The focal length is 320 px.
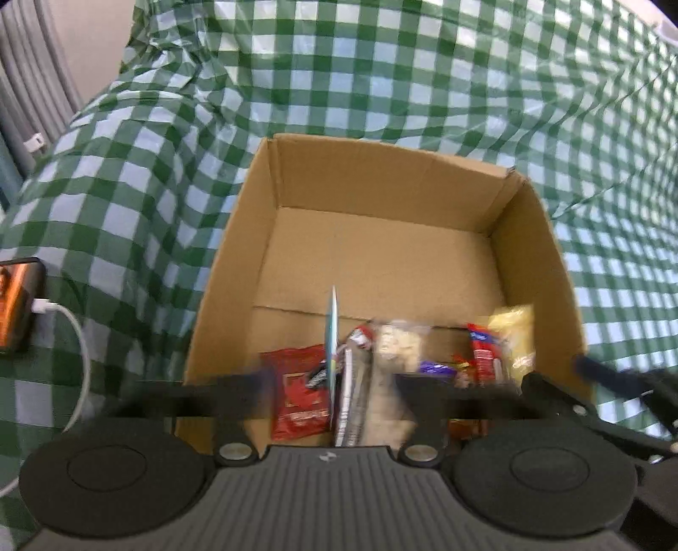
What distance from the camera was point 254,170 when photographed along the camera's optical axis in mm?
255

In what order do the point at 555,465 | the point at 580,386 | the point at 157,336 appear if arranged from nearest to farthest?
the point at 555,465 < the point at 580,386 < the point at 157,336

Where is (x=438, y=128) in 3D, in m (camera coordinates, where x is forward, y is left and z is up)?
(0.373, -0.148, 0.211)

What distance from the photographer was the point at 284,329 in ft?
0.941

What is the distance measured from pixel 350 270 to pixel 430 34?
0.375 metres

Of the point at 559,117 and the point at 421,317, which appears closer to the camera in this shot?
the point at 421,317

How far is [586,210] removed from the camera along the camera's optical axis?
414 millimetres

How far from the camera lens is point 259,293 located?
301mm

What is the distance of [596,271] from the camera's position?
1.199ft

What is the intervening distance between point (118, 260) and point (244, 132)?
0.283m

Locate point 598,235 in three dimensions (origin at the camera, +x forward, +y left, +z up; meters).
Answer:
(0.399, -0.472, 0.084)

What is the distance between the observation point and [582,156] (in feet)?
1.281

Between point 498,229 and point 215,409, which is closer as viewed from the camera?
point 215,409

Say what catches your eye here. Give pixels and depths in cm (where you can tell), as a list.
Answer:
- red packet (299, 390): 24.2 cm
- phone (17, 305)
- white cable (86, 362)
- silver bar (352, 394): 23.5 cm
- box floor (382, 263): 32.9 cm
- cardboard box (534, 263): 26.0 cm

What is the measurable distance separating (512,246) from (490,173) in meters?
0.083

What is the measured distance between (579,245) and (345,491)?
53.3 centimetres

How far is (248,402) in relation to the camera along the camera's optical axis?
0.082 m

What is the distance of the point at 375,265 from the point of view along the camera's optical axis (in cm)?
32.7
